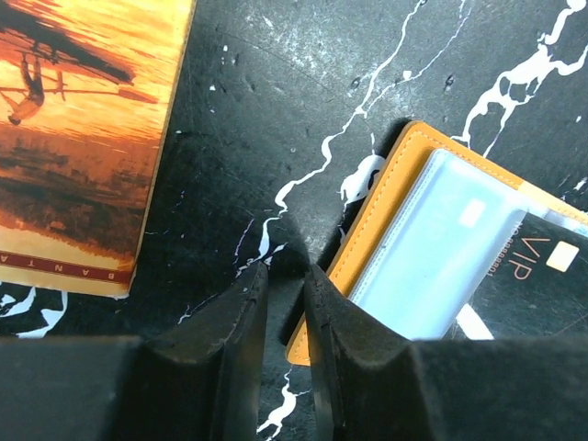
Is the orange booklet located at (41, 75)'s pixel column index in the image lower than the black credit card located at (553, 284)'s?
Yes.
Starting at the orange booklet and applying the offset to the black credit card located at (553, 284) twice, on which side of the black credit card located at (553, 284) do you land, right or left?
Right.
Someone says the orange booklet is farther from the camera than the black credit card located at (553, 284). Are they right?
No.
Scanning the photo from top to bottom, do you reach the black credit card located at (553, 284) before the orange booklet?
No.
